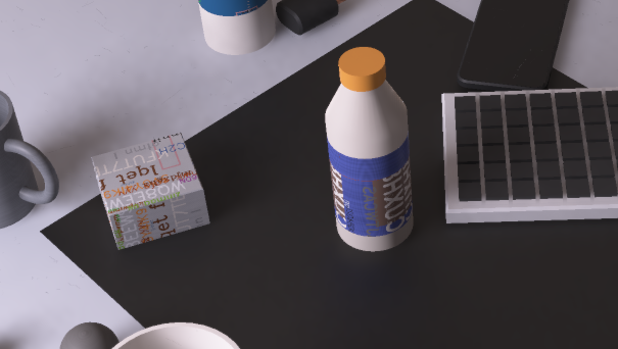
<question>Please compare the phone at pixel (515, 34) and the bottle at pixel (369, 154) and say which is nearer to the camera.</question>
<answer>The bottle</answer>
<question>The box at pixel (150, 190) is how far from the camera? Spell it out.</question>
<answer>One hundred one centimetres</answer>
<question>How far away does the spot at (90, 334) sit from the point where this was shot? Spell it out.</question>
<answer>Ninety-two centimetres</answer>
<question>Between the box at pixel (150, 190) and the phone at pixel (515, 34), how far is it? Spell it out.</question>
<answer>Thirty-three centimetres</answer>
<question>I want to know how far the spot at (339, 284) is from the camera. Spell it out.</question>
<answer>Ninety-eight centimetres</answer>
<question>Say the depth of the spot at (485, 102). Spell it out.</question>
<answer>One hundred eight centimetres</answer>
